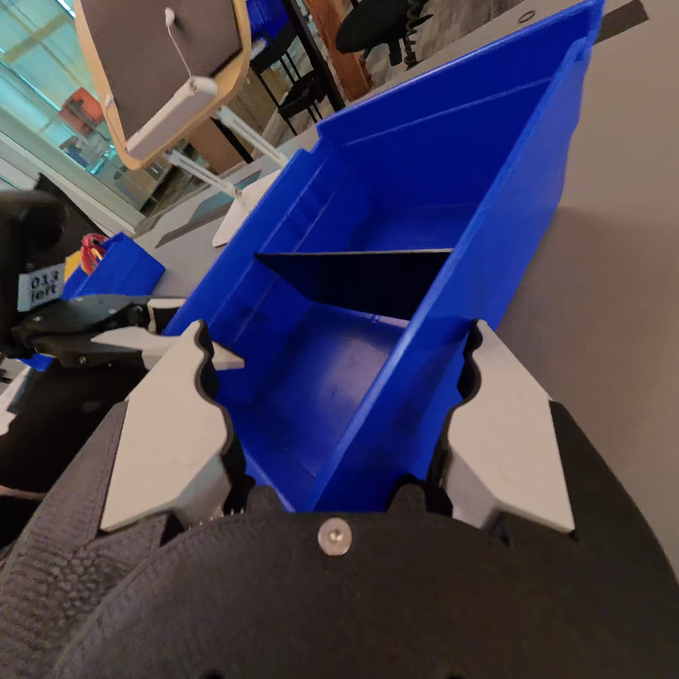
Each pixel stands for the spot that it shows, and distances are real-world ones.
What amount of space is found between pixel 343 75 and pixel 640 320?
9.652 feet

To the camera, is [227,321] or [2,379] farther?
[2,379]

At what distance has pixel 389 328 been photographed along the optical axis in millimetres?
231

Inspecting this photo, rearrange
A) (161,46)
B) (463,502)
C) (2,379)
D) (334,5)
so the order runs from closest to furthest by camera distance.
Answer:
(463,502) < (161,46) < (2,379) < (334,5)

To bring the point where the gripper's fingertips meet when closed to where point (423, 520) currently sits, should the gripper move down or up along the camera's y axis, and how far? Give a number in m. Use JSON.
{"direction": "down", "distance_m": 0.048}

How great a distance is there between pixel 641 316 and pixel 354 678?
21.2 centimetres

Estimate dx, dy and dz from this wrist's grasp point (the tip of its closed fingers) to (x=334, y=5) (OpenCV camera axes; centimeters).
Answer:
(-3.5, -223.6, 176.9)

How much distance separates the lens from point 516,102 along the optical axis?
175mm

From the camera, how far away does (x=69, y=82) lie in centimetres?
414.8

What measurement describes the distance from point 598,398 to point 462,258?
118mm

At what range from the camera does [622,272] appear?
6.77 inches

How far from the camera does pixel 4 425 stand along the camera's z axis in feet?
2.289

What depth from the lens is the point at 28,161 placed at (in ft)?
12.330

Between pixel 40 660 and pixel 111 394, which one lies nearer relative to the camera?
pixel 40 660

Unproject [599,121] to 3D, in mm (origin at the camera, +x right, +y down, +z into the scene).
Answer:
(210, -176, 230)

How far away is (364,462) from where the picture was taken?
0.338 ft

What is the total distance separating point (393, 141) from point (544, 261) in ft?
0.510

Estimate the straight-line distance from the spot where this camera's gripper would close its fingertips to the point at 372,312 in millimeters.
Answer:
80

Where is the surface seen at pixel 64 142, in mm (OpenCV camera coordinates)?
(-3891, -2790, 4031)

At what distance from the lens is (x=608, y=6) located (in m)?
0.289

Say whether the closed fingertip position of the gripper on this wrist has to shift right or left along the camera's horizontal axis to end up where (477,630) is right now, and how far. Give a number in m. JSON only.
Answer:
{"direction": "right", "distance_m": 0.019}

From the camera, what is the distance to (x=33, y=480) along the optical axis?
0.254 metres

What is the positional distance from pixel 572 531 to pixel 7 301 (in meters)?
0.311

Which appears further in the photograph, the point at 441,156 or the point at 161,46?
the point at 161,46

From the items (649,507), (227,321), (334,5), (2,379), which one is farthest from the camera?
(334,5)

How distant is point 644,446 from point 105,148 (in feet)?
20.460

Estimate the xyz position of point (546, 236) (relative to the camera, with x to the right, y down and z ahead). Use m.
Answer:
(0.151, -0.075, 0.208)
